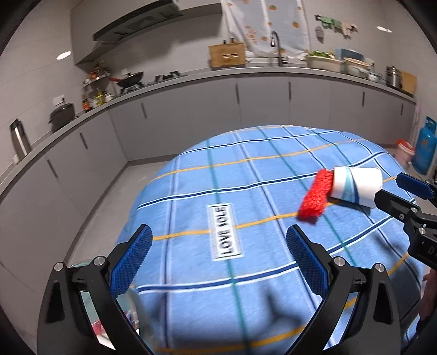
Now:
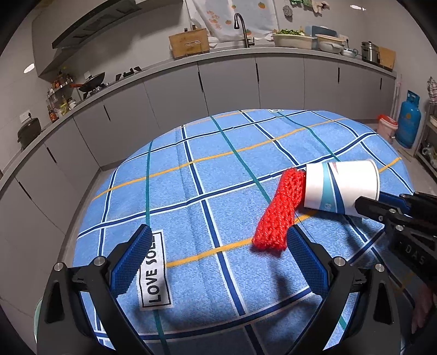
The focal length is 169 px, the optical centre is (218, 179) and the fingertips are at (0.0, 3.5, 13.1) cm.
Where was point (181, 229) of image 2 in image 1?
[245, 203]
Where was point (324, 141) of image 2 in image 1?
[346, 155]
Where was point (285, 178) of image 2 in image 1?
[319, 174]
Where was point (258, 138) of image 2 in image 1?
[297, 148]
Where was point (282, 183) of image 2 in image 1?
[317, 177]
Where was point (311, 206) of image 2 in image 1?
[335, 196]
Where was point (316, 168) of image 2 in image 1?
[341, 170]
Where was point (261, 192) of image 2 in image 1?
[302, 185]
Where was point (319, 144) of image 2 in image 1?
[342, 157]
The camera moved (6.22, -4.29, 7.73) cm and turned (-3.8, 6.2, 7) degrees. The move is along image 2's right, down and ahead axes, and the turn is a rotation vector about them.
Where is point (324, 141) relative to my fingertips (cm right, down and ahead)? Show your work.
Same point in image 1: (346, 155)
Lens distortion: too large to triangulate
Depth by eye ~ 26.4 cm
Right of the camera ~ 19.6 cm
Down from the camera ~ -7.1 cm
Offset = (right, down, depth) - fingertips = (19.6, -7.1, 26.4) - (0.0, 3.5, 13.1) = (19.6, -10.6, 13.3) cm
Between the fingers? no
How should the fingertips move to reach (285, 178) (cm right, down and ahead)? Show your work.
Same point in image 1: (319, 174)
Lens distortion: too large to triangulate
Depth by eye ~ 18.4 cm
Right of the camera ~ 7.7 cm
Down from the camera ~ -0.1 cm
Offset = (right, down, depth) - fingertips = (7.7, -0.1, 18.4) - (0.0, 3.5, 13.1) = (7.7, -3.6, 5.3) cm
Between the fingers? no
